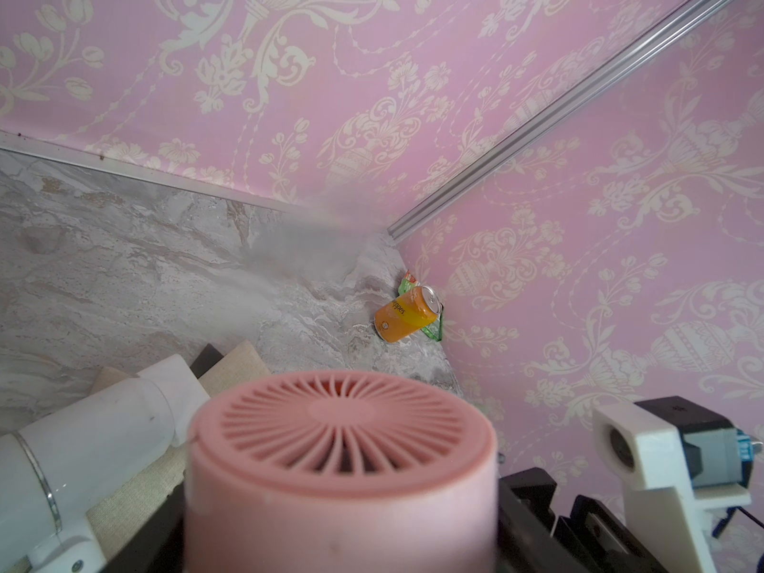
Please report the left/right offset of the pink hair dryer located at column 364, row 440 from the gripper. Use cm. Number only. Use signs: + is right.
Answer:
0.5
How far ahead, along the approach direction, is the white hair dryer located at column 10, row 498 from the gripper fingers (cm)? Number only.
Answer:
4.5
The gripper should point straight at the white hair dryer located at column 10, row 498. How far must it move in each in-plane direction (cm)? Number only. Positive means right and down.
Answer:
[-18.0, 9.0]
Does pointing the jaws straight at the pink hair dryer located at column 364, row 440 require an upward or a downward shift in the gripper camera image?
Answer:
up
